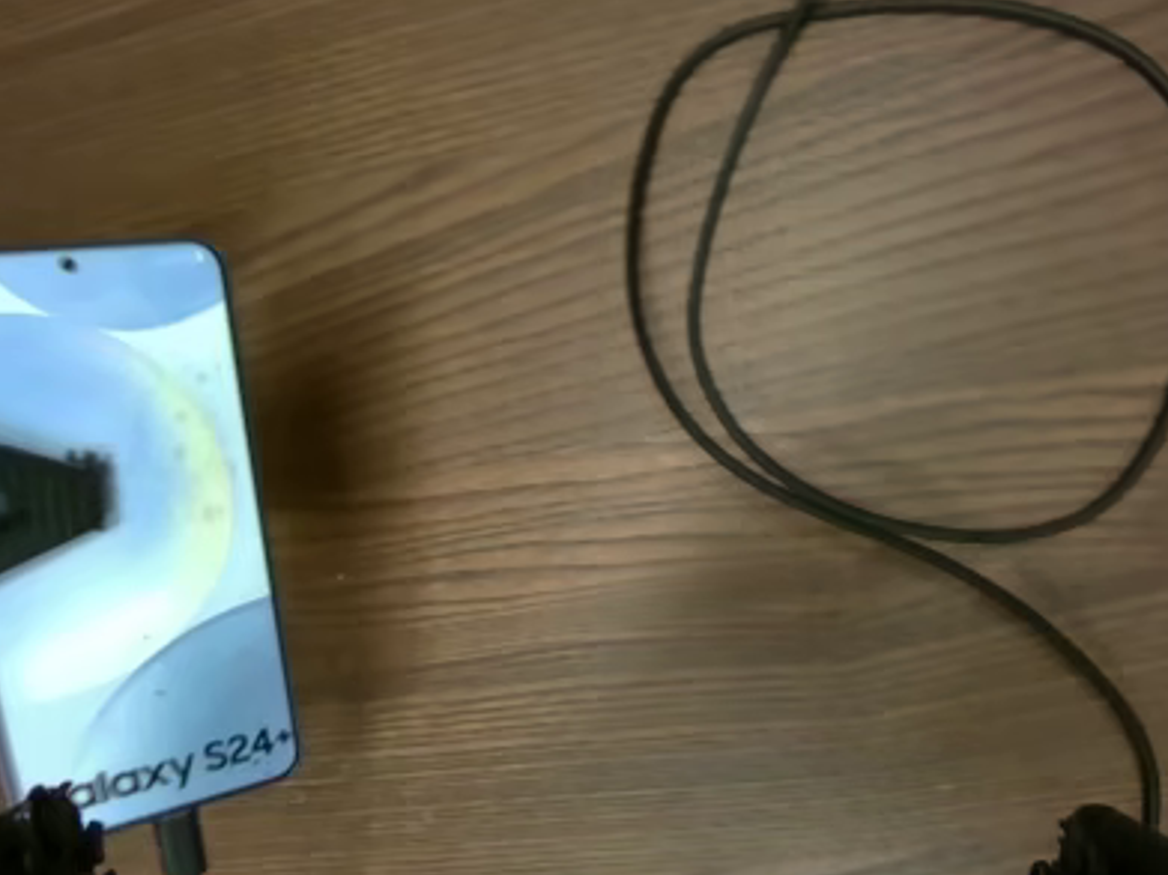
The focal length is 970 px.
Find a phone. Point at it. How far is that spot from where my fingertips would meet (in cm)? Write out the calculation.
Where the fingertips would meet: pixel (586, 854), depth ≈ 9.5 cm
Phone: pixel (70, 353), depth ≈ 23.9 cm
Forward = object depth - fingertip depth = 23.9 - 9.5 = 14.4 cm
Right of the fingertips ≈ -12.8 cm
Down from the fingertips ≈ -7.1 cm
Distance = √(forward² + right² + down²) = √(14.4² + (-12.8)² + (-7.1)²) = 20.5 cm
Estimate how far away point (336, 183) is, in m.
0.383
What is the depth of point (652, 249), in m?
0.360
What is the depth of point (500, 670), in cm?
37.6
